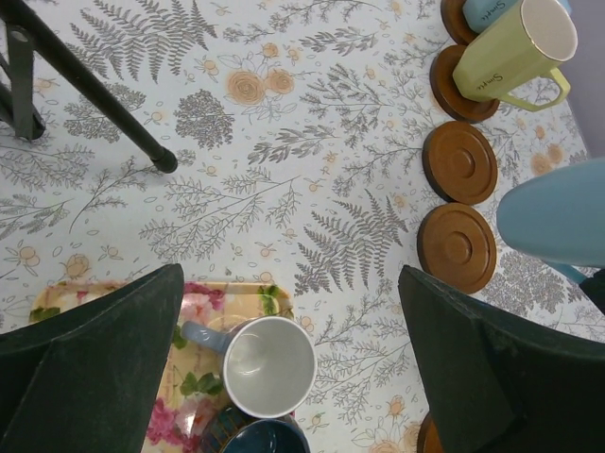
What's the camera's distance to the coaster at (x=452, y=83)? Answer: Approximately 479 millimeters
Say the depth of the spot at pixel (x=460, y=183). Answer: Approximately 454 millimeters
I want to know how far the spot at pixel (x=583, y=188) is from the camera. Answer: Approximately 248 millimeters
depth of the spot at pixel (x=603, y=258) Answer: Approximately 249 millimeters
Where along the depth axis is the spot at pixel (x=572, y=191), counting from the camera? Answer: Approximately 255 millimeters
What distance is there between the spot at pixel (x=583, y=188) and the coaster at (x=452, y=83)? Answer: Approximately 283 millimeters
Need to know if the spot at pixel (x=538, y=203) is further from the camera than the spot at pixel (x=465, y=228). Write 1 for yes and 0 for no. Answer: 0
